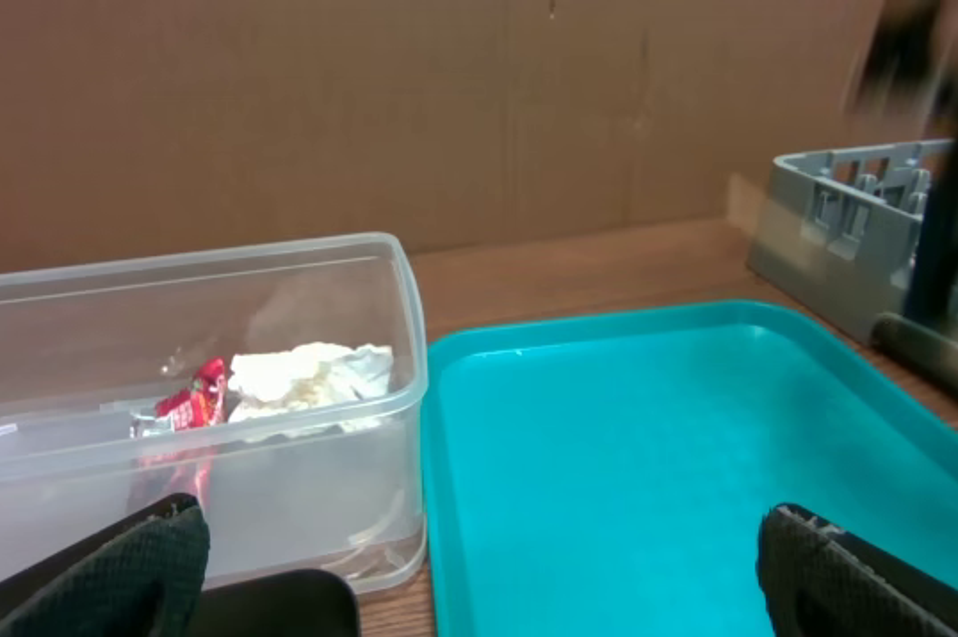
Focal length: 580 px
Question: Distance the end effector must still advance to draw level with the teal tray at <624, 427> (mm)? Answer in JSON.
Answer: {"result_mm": 227}

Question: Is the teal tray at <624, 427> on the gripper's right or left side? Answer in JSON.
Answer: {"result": "right"}

